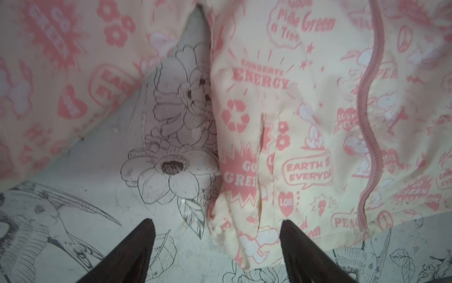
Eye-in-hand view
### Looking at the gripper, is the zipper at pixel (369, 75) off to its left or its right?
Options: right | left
right

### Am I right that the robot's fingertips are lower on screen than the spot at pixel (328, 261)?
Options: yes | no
no

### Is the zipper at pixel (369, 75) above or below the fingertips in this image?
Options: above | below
above

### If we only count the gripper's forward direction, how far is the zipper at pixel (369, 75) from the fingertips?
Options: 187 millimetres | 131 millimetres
131 millimetres

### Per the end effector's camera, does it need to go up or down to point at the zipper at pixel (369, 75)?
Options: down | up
up

